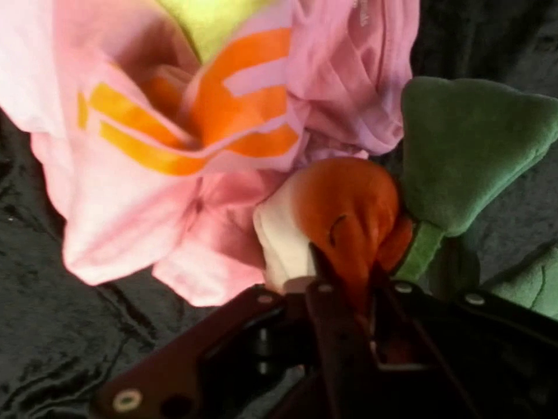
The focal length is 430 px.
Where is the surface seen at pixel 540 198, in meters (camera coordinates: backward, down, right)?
(-0.339, -0.008, 0.202)

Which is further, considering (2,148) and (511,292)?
(2,148)

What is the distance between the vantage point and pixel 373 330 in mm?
134

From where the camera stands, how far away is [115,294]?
0.361 meters

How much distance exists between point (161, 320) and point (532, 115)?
0.321 m

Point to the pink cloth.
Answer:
(133, 221)

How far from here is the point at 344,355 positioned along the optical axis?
0.091m

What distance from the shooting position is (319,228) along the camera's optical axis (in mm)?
151

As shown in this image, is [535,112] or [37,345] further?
[37,345]

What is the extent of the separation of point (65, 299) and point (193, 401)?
0.326 metres

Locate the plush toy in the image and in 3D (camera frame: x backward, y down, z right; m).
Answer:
(351, 195), at (-0.155, -0.005, 0.026)

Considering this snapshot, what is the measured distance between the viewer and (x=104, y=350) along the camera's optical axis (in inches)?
15.28

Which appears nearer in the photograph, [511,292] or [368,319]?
[368,319]

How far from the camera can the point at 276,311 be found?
0.117 m

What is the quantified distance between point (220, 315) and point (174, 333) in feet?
0.966

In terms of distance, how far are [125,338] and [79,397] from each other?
0.090 meters

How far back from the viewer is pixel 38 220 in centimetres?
32.7

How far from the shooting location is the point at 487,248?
35.7cm

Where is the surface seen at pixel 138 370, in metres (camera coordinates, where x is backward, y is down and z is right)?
(-0.090, 0.035, -0.030)
